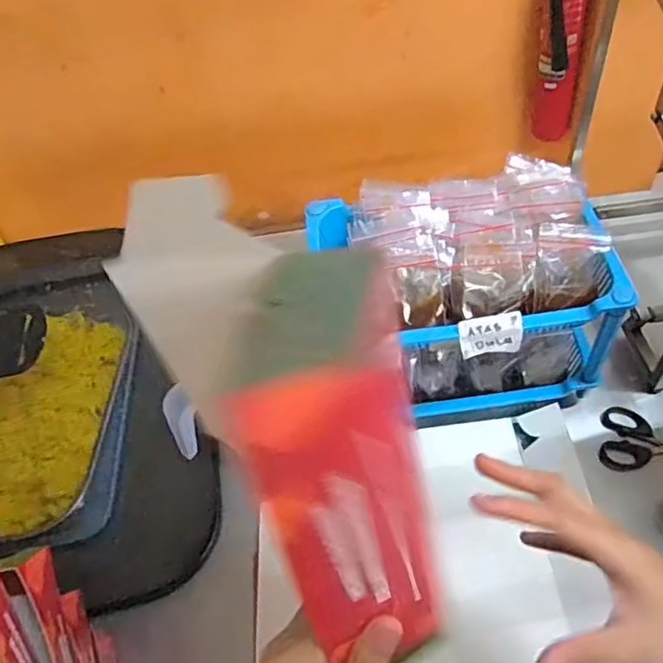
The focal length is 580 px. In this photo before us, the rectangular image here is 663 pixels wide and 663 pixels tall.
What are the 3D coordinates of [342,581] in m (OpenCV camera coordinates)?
(0.006, 0.112, 0.261)

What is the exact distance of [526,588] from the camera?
59.7 cm

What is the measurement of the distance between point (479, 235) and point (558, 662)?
394 millimetres

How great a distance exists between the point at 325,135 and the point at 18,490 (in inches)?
57.47

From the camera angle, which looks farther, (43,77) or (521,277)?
(43,77)

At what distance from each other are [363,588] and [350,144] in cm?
172.0

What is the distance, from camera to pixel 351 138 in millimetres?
1820

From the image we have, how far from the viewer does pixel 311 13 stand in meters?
1.566

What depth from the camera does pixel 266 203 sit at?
6.398 ft

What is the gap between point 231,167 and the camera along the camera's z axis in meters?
1.867

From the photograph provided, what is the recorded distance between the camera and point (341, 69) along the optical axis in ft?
5.514

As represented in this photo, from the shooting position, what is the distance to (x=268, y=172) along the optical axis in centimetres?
189.4

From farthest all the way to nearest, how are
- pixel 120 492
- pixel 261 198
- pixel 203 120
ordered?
pixel 261 198, pixel 203 120, pixel 120 492

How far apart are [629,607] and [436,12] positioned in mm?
1582

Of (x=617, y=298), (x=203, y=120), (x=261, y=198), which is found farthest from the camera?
(x=261, y=198)

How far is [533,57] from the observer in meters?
1.527

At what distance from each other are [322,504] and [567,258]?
1.315 ft

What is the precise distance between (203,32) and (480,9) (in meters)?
0.732

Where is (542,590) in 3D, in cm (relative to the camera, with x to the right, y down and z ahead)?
(22.4, 27.4, 59.4)

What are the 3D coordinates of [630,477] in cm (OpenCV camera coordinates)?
(32.8, 16.0, 60.2)

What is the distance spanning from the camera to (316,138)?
1830 millimetres

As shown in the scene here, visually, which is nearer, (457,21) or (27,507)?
(27,507)

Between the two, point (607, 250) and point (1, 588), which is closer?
point (1, 588)
